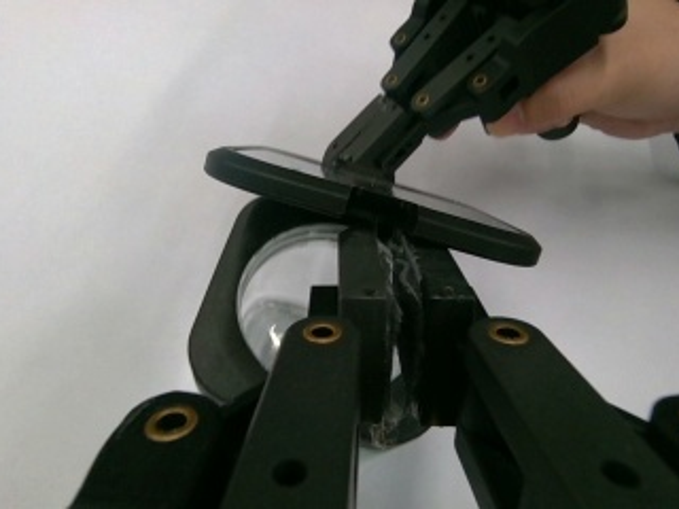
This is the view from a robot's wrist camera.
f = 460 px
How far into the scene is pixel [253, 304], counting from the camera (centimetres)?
12.2 cm
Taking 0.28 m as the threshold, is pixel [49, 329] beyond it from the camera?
No
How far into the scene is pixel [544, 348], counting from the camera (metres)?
0.071 m
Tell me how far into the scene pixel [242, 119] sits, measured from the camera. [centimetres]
28.4 cm
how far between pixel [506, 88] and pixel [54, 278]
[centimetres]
21.2 cm
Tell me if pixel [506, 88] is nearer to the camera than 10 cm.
No
